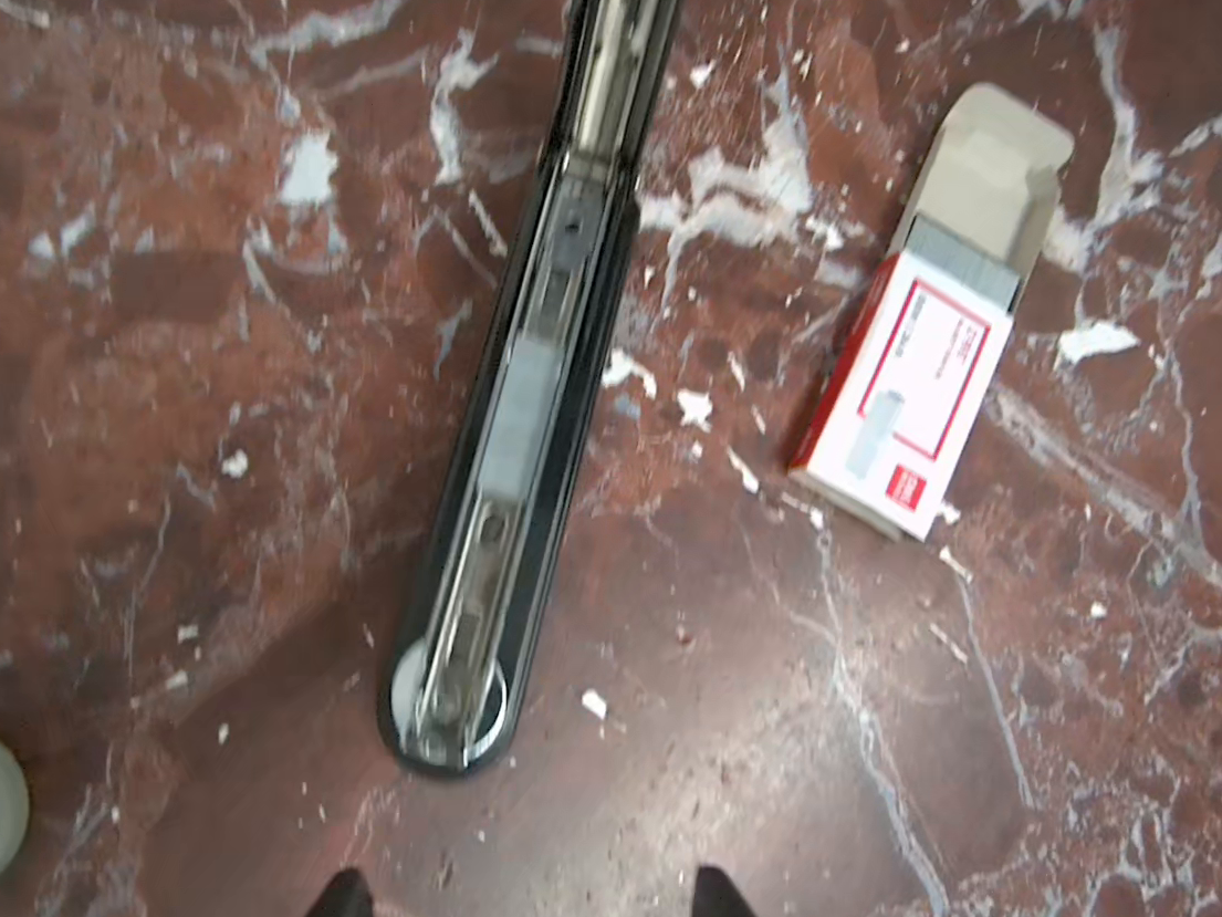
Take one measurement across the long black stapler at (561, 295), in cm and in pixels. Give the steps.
Actual span: about 2.7 cm
Edge pixels: (508, 281), (617, 310)
Span in the image = sqrt((617 - 508)^2 + (310 - 281)^2) = 113 px
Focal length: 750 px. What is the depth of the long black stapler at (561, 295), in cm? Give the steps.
Distance from the camera = focal length * actual span / span in the image = 750 * 2.7 / 113 = 17.9 cm
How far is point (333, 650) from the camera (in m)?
0.196
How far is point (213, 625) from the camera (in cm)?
19.3
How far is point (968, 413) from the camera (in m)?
0.213
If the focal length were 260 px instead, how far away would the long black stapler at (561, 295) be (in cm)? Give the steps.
Distance from the camera = focal length * actual span / span in the image = 260 * 2.7 / 113 = 6.2 cm
